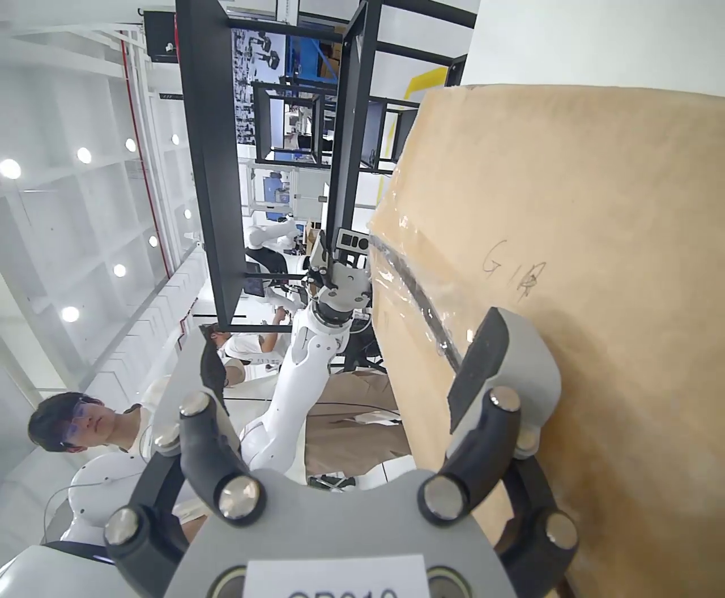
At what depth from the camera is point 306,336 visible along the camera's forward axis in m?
0.475

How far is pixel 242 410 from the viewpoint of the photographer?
0.846 meters

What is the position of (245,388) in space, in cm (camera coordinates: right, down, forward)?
(-36.7, 30.7, 91.0)

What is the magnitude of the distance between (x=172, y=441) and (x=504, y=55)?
514mm

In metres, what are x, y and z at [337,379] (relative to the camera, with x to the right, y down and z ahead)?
(-0.058, 0.275, 0.904)

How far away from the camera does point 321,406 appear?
2.896ft

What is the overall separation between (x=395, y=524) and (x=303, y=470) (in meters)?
0.939

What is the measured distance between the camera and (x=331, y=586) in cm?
4.9

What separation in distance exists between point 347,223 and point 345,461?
73.6 centimetres

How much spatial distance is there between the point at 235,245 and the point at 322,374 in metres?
0.558

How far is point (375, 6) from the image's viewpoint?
0.445 m

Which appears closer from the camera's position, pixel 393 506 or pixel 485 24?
pixel 393 506

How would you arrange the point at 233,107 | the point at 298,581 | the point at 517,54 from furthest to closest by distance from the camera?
1. the point at 233,107
2. the point at 517,54
3. the point at 298,581

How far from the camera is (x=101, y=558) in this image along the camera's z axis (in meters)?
0.337

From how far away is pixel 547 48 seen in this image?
0.885 ft

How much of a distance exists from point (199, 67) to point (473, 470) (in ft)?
2.449

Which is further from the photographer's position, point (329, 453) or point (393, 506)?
point (329, 453)

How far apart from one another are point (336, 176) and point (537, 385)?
866 mm

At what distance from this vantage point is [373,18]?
0.456 meters

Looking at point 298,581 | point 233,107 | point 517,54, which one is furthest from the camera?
point 233,107

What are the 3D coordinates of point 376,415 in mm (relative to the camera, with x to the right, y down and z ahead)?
(72, 397, 911)

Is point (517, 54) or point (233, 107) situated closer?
point (517, 54)

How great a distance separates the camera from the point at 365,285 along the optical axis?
0.379 meters
